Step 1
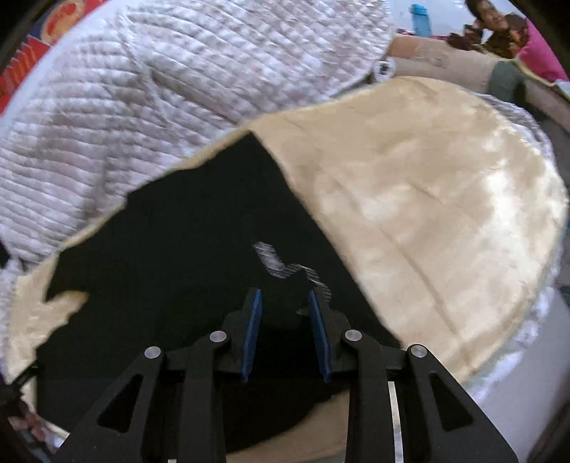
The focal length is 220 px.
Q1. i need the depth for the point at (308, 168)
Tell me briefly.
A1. 21.5 cm or so.

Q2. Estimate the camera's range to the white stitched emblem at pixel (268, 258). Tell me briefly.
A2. Estimated at 16.0 cm.

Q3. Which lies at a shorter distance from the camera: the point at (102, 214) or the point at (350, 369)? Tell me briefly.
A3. The point at (350, 369).

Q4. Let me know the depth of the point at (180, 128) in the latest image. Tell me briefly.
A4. The camera is 39.4 cm from the point at (180, 128) in the latest image.

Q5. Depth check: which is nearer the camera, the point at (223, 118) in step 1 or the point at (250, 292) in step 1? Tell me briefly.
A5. the point at (250, 292) in step 1

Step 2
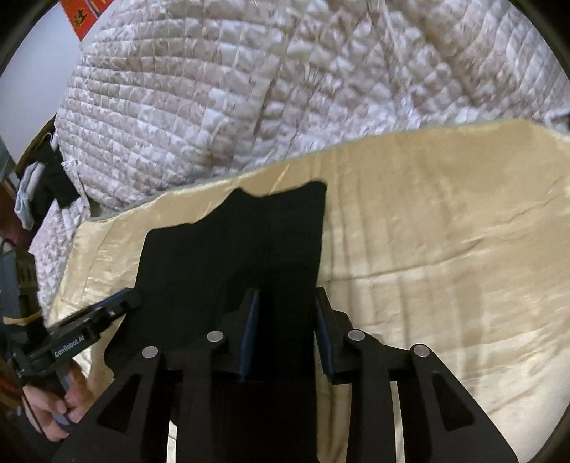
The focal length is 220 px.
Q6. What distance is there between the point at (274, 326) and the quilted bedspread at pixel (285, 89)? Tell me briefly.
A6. Roughly 27.9 cm.

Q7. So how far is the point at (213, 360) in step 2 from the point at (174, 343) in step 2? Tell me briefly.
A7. It comes to 10.6 cm.

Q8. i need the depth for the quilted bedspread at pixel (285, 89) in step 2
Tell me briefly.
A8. I'd estimate 24.4 cm.

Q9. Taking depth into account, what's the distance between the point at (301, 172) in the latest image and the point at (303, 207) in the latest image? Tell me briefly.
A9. Estimated: 7.4 cm.

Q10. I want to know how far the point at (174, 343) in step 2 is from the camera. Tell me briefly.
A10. Roughly 14.3 cm.

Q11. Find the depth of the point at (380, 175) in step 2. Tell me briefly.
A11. Maybe 18.1 cm.

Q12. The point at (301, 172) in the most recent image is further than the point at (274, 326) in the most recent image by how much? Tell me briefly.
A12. Around 10.4 cm, I think.

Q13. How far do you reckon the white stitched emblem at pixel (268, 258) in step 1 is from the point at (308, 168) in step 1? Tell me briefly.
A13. About 10.9 cm, straight-line.

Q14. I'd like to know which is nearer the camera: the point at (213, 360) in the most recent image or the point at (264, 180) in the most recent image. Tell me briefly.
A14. Going with the point at (213, 360) in the most recent image.

